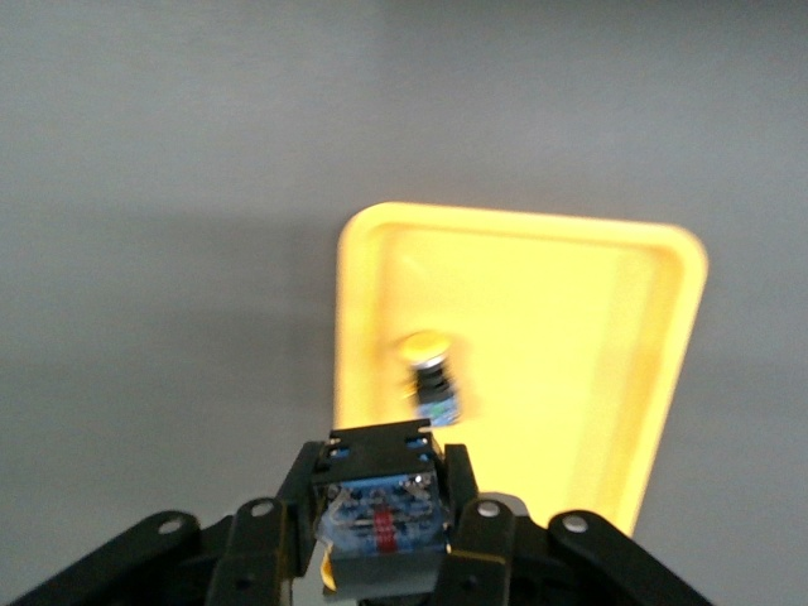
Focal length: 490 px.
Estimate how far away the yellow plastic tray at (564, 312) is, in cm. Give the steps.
Physical size ≈ 26.9 cm
Edges: (337, 352), (676, 381)
Apparent size = sqrt((676 - 337)^2 + (381 - 352)^2) = 340 px
Depth = focal length * physical size / apparent size = 490 * 26.9 / 340 = 38.8 cm
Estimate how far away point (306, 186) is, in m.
0.384
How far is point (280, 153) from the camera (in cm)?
37.8
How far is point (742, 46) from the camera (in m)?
0.327
